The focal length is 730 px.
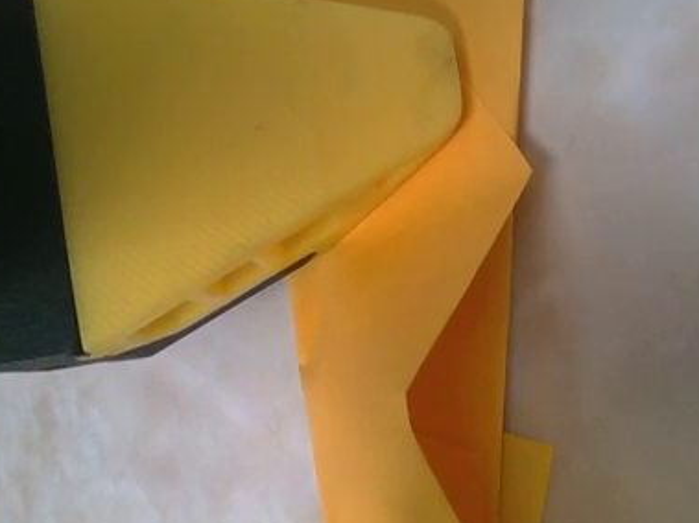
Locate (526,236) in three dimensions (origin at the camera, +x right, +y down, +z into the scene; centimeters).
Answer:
(2.3, -0.3, 9.5)

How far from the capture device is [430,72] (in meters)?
0.098

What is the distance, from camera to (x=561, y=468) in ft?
0.292

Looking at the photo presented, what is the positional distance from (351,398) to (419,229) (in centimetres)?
2.7

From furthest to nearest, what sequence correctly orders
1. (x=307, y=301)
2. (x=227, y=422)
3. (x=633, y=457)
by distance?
(x=227, y=422), (x=307, y=301), (x=633, y=457)

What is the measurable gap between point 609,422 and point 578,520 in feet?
0.044

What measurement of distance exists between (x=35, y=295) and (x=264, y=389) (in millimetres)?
47

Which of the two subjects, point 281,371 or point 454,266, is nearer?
point 454,266

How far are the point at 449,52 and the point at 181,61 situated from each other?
0.115 ft

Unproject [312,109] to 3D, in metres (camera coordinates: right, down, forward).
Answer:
(-0.005, -0.019, 0.097)

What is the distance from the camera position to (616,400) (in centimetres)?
8.4

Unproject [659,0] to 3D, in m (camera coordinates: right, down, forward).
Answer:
(0.036, -0.030, 0.084)

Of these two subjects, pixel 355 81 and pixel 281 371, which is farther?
pixel 281 371

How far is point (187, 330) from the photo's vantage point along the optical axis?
0.115 meters

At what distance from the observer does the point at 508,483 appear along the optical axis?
94mm

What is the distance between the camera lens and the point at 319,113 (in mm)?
97

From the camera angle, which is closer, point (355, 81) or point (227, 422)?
point (355, 81)

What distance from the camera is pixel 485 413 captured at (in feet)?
0.313

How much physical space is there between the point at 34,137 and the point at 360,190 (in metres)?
0.043

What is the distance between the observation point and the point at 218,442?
0.144m

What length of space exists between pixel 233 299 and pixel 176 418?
55 millimetres

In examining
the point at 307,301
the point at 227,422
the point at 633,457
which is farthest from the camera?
the point at 227,422

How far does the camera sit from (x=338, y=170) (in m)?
0.096
